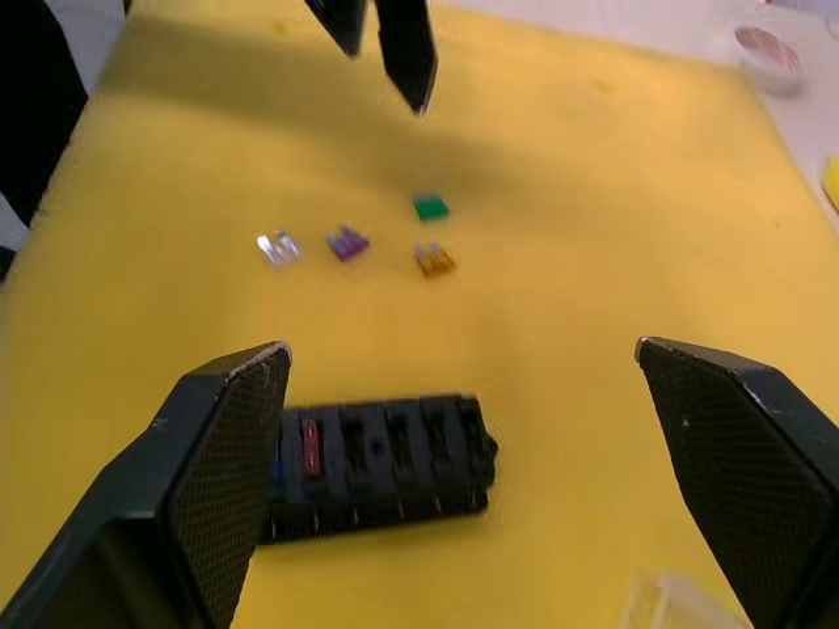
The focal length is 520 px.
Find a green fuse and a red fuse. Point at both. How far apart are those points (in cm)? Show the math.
Green fuse: at (429, 206), depth ≈ 28.5 cm
Red fuse: at (307, 426), depth ≈ 18.4 cm
Difference across the image ≈ 10.9 cm
Depth difference = 28.5 - 18.4 = 10.1 cm
Distance = √(difference across the image² + depth difference²) = √(10.9² + 10.1²) = 14.9 cm
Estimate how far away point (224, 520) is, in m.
0.068
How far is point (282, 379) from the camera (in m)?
0.101
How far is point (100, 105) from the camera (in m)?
0.277
